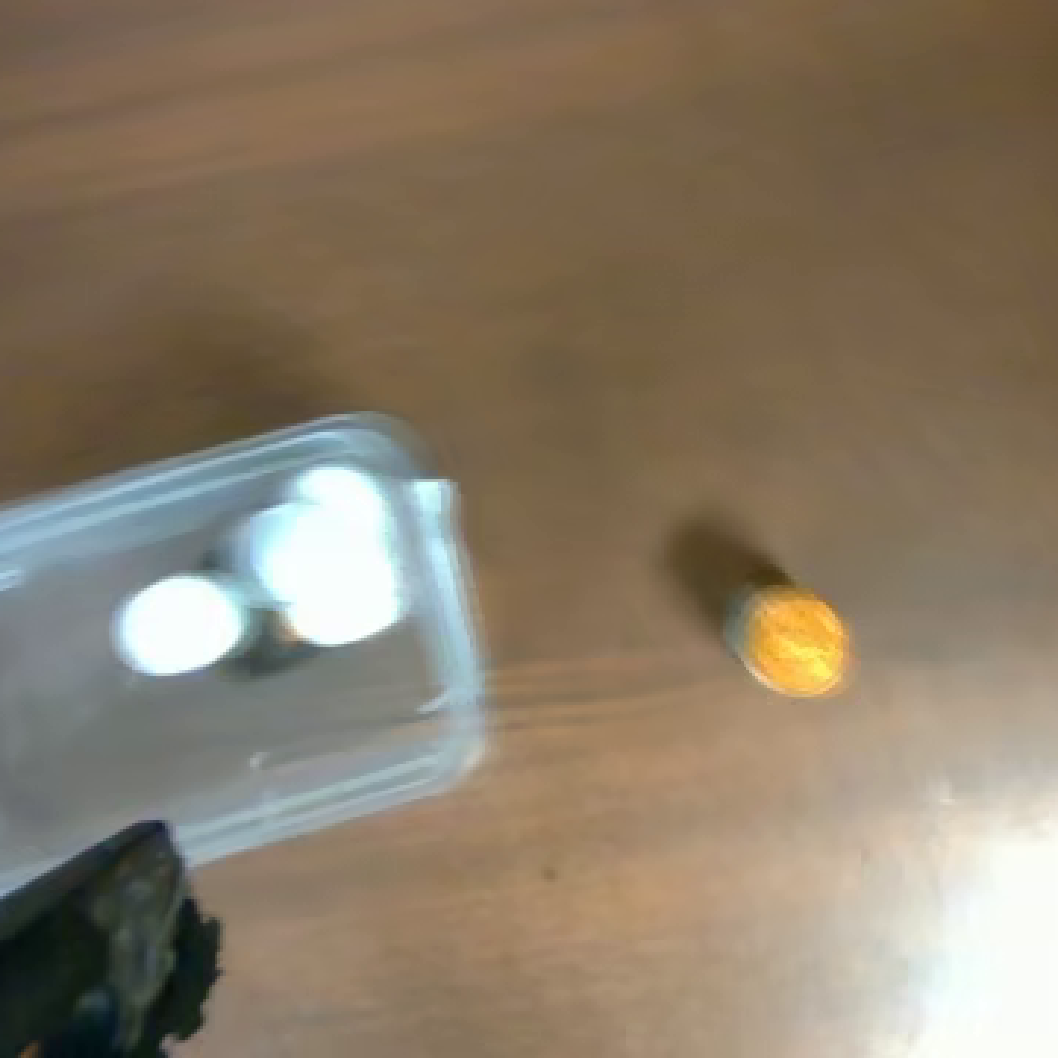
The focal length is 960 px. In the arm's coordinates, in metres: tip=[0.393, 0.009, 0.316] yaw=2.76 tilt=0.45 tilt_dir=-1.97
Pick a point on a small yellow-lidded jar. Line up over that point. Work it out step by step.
Small yellow-lidded jar: pixel (786, 630)
Spot straight below the gripper: (612, 622)
Error right in the image: about 0.067 m
Error up in the image: about 0.002 m
Image right, in the arm's axes = (cos(yaw), sin(yaw)) = (cos(2.76), sin(2.76)) = (-0.928, 0.372)
Image up, in the arm's axes = (-sin(yaw), cos(yaw)) = (-0.372, -0.928)
Move = error right * image right + error up * image up = 0.067 * (-0.928, 0.372) + 0.002 * (-0.372, -0.928) = (-0.063, 0.023) m
New position = tip + move = (0.393, 0.009) + (-0.063, 0.023) = (0.330, 0.032) m
Distance to move = sqrt((-0.063)^2 + 0.023^2) = 0.067 m
Lined up already (within 0.02 m)? 0.067 >= 0.02, so no
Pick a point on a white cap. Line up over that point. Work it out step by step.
White cap: pixel (186, 621)
Spot straight below the gripper: (612, 622)
Error right in the image: about -0.136 m
Error up in the image: about 0.008 m
Image right, in the arm's axes = (cos(yaw), sin(yaw)) = (cos(2.76), sin(2.76)) = (-0.928, 0.372)
Image up, in the arm's axes = (-sin(yaw), cos(yaw)) = (-0.372, -0.928)
Move = error right * image right + error up * image up = -0.136 * (-0.928, 0.372) + 0.008 * (-0.372, -0.928) = (0.123, -0.058) m
New position = tip + move = (0.393, 0.009) + (0.123, -0.058) = (0.516, -0.049) m
Distance to move = sqrt(0.123^2 + (-0.058)^2) = 0.136 m
Lined up already (within 0.02 m)? 0.136 >= 0.02, so no
